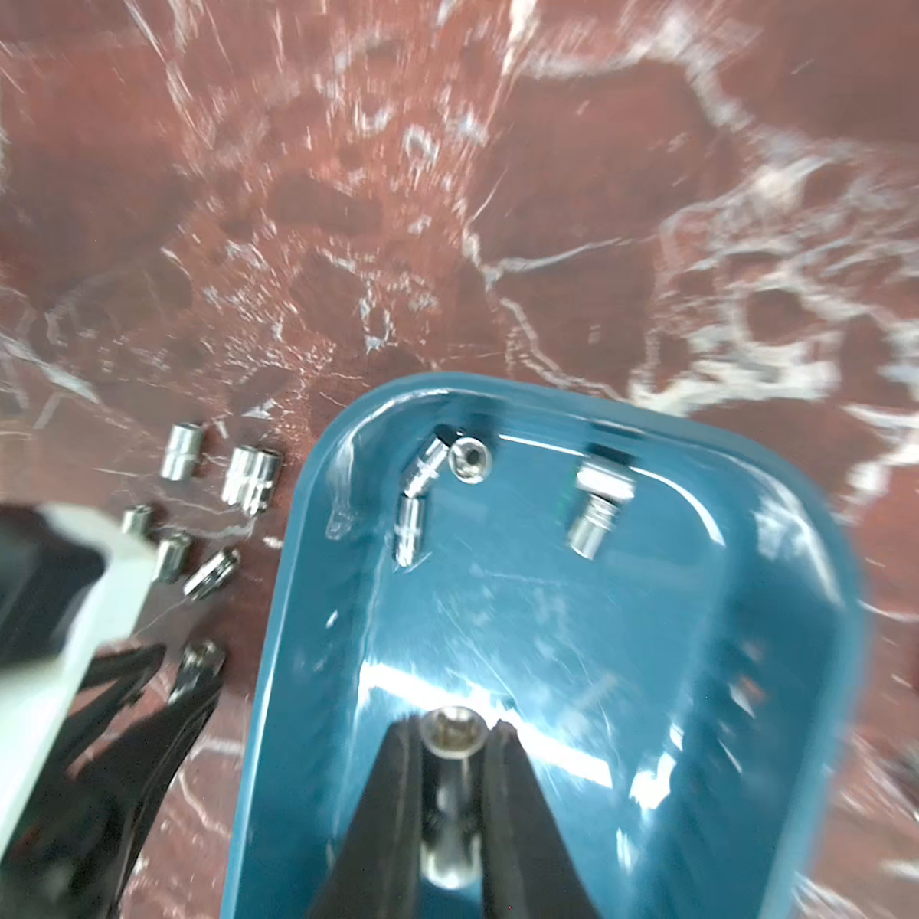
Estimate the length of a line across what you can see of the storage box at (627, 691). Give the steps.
True span ~ 17.0 cm
Edges: (267, 633), (845, 727)
Span in the image = sqrt((845 - 267)**2 + (727 - 633)**2) = 586 px
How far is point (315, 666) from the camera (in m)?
0.201
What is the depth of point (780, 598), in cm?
16.6
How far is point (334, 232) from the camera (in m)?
0.227
